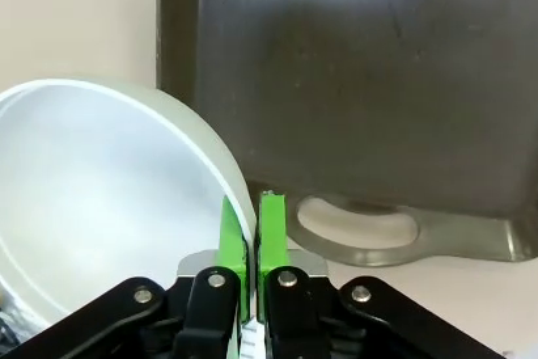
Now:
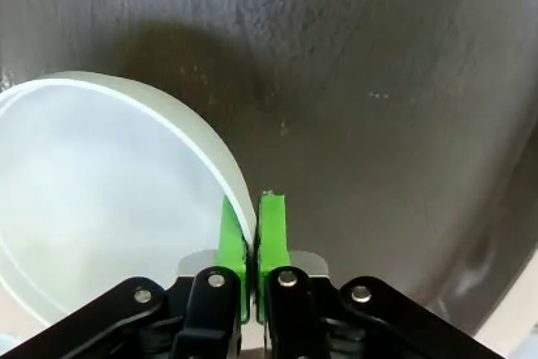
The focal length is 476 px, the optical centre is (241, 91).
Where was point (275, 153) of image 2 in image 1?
[409, 74]
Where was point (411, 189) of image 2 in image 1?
[502, 96]
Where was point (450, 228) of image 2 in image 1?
[534, 130]
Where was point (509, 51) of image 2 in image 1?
out of view
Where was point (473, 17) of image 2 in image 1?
out of view
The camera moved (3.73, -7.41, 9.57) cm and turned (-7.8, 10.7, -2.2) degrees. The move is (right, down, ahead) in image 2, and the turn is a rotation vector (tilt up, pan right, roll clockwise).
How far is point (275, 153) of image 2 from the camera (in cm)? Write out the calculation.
Same point in image 1: (409, 74)
Lens distortion: too large to triangulate
Depth ≈ 20.1 cm
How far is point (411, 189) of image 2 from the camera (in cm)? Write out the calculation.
Same point in image 1: (502, 96)
Lens distortion: too large to triangulate
Depth ≈ 20.2 cm
